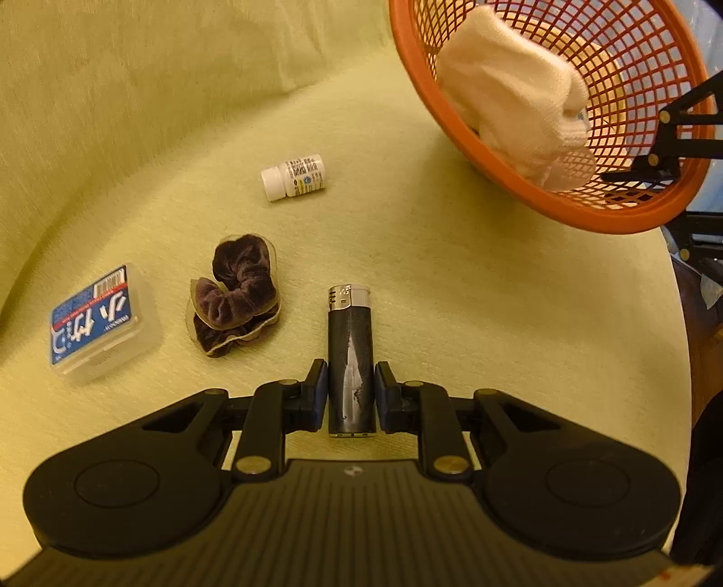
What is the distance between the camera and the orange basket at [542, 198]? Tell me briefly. The camera is 139 mm from the orange basket at [542, 198].
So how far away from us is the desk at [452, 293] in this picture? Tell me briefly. Roughly 204 mm from the viewpoint.
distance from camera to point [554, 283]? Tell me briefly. 211 mm, roughly.
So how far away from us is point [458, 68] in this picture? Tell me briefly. Roughly 150 mm from the viewpoint.
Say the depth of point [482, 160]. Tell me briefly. 144 mm from the camera.
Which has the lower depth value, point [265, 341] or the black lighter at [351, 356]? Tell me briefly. The black lighter at [351, 356].
